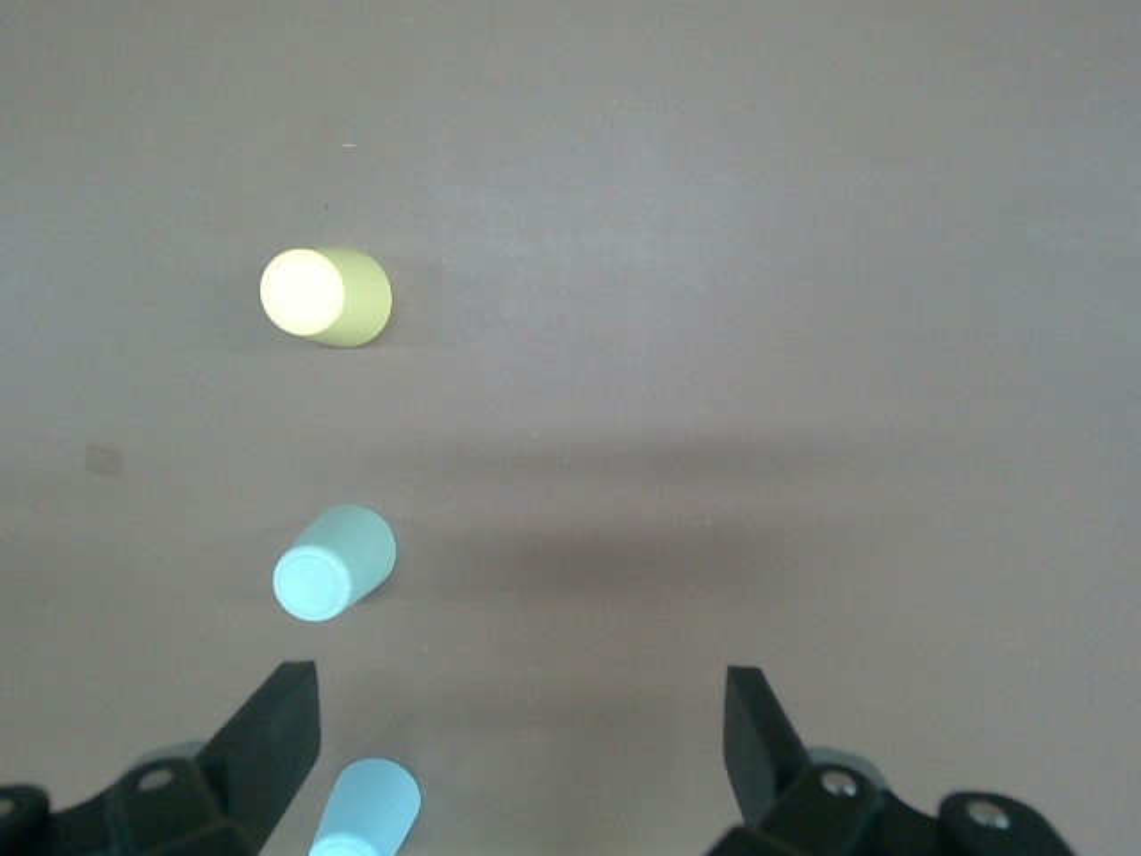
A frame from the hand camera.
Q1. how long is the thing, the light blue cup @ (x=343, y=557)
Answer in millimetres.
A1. It's about 97 millimeters long.

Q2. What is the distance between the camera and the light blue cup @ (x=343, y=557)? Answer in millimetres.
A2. Roughly 485 millimeters from the viewpoint.

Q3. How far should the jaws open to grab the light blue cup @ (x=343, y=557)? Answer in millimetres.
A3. I'd estimate 64 millimeters.

